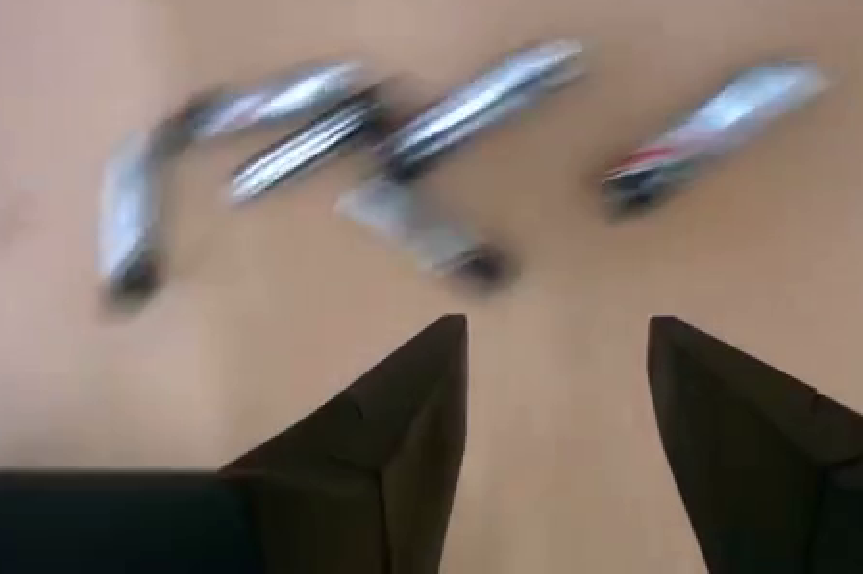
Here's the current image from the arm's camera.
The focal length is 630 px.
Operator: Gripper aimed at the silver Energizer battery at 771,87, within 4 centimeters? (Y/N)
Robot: N
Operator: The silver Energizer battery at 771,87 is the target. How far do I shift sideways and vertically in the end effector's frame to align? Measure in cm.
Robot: Right 4.9 centimeters, up 3.9 centimeters
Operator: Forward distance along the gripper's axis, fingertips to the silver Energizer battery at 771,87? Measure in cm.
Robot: Roughly 4.9 centimeters
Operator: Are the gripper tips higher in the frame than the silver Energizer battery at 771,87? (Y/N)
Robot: N
